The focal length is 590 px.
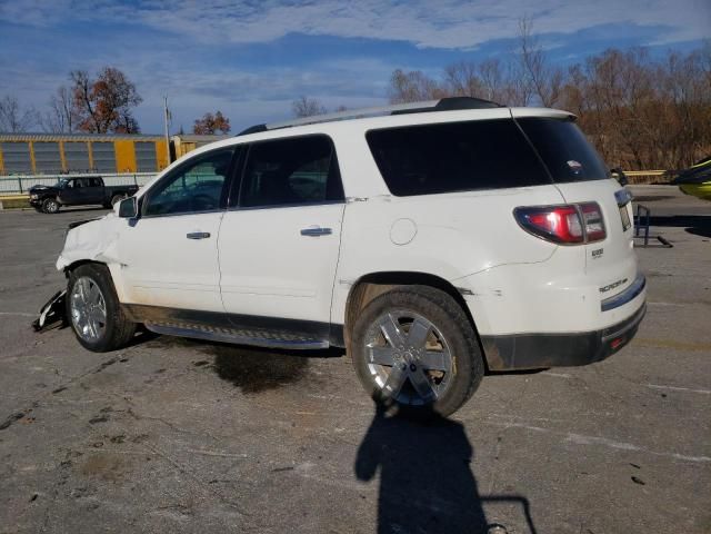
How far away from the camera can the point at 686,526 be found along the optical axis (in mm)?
2561

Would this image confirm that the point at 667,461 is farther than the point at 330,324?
No

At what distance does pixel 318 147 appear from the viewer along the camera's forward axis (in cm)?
406

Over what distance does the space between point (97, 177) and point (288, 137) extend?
84.7 feet

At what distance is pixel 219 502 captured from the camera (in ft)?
9.52

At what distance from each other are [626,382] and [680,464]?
115 cm

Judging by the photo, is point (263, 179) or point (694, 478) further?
point (263, 179)

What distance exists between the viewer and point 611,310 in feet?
10.9

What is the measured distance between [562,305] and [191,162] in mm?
3055

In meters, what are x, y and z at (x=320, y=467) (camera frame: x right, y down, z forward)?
(-0.19, 1.08, 3.19)

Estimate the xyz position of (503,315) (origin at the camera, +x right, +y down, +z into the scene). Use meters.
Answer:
(0.83, 0.27, 3.32)

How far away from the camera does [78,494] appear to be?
3.01 meters

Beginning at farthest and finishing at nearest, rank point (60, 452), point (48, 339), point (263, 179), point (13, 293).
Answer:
point (13, 293)
point (48, 339)
point (263, 179)
point (60, 452)

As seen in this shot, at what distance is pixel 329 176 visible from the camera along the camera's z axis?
12.9ft

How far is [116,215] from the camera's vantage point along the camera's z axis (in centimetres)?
511

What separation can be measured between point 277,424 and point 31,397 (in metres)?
1.95

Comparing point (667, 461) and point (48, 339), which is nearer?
point (667, 461)

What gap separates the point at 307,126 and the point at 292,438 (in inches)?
83.5

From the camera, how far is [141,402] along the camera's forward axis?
4.16 m

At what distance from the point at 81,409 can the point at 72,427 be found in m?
0.29

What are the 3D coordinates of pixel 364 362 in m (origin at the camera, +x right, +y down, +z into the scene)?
(0.06, 0.62, 3.82)

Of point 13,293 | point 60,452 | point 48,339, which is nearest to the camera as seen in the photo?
point 60,452

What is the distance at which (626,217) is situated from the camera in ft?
12.3
